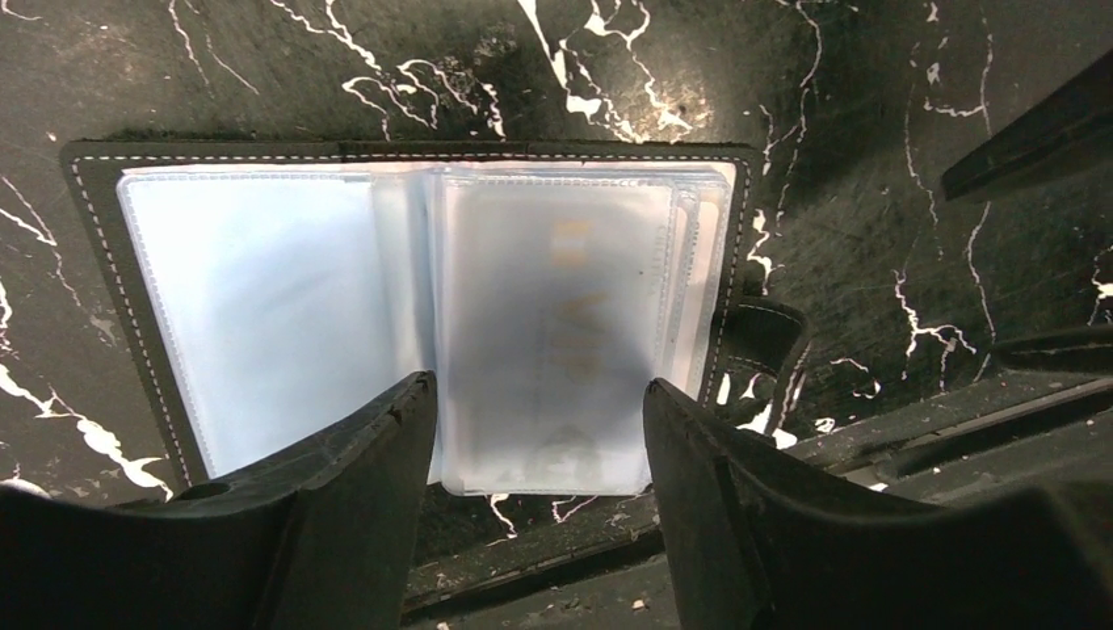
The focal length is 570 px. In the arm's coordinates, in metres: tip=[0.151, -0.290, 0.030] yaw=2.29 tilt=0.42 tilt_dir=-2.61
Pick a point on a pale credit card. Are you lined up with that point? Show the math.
Pale credit card: pixel (551, 315)
Spot straight below the gripper: (536, 380)
Offset right in the image ≈ 0.004 m
Offset up in the image ≈ 0.020 m
Image right, in the arm's axes = (cos(yaw), sin(yaw)) = (cos(2.29), sin(2.29)) = (-0.659, 0.752)
Image up, in the arm's axes = (-sin(yaw), cos(yaw)) = (-0.752, -0.659)
Move = offset right × image right + offset up × image up = 0.004 × (-0.659, 0.752) + 0.020 × (-0.752, -0.659) = (-0.018, -0.010) m
Target = tip + move = (0.151, -0.290) + (-0.018, -0.010) = (0.133, -0.300) m
Distance to move = √((-0.018)² + (-0.010)²) = 0.021 m
Lined up (within 0.02 m)? 0.021 ≥ 0.02, so no
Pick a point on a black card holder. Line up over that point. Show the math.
Black card holder: pixel (124, 250)
Spot straight below the gripper: (536, 380)
Offset right in the image ≈ -0.097 m
Offset up in the image ≈ 0.038 m
Image right, in the arm's axes = (cos(yaw), sin(yaw)) = (cos(2.29), sin(2.29)) = (-0.659, 0.752)
Image up, in the arm's axes = (-sin(yaw), cos(yaw)) = (-0.752, -0.659)
Move = offset right × image right + offset up × image up = -0.097 × (-0.659, 0.752) + 0.038 × (-0.752, -0.659) = (0.035, -0.098) m
Target = tip + move = (0.151, -0.290) + (0.035, -0.098) = (0.186, -0.388) m
Distance to move = √(0.035² + (-0.098)²) = 0.104 m
Lined up to begin with (within 0.02 m)? 0.104 ≥ 0.02, so no
